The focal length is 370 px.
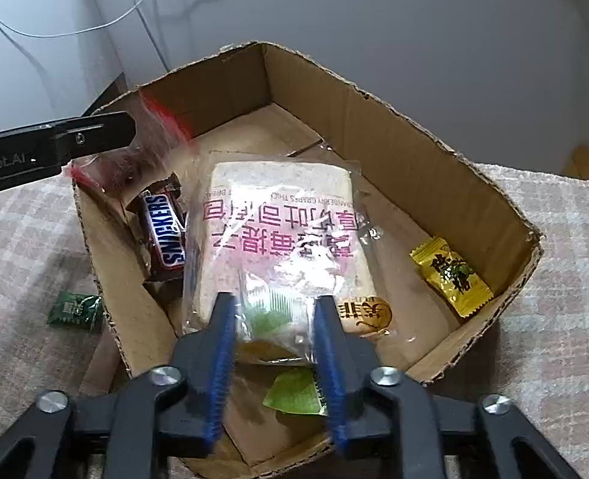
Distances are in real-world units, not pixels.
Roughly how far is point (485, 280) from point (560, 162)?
656mm

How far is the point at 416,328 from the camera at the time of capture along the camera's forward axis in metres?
0.179

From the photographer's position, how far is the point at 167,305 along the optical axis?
0.669 feet

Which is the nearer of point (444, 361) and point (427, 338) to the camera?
point (444, 361)

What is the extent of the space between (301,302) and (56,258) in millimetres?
203

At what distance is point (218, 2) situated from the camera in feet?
1.744

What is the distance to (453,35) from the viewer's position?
489 mm

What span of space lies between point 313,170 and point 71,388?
0.192m

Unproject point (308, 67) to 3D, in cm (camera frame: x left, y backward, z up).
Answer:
(-1.1, -23.7, 11.7)

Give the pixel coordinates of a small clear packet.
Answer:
[272, 319]

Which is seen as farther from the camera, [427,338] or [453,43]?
[453,43]

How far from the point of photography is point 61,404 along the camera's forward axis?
0.208 feet

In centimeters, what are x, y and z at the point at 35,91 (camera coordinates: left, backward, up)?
(43.5, -48.2, 24.3)

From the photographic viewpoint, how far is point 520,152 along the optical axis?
634 millimetres

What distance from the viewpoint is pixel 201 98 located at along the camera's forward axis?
27.5cm

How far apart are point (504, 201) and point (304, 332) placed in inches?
4.15

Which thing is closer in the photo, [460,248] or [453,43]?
[460,248]

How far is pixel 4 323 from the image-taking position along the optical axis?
0.208m
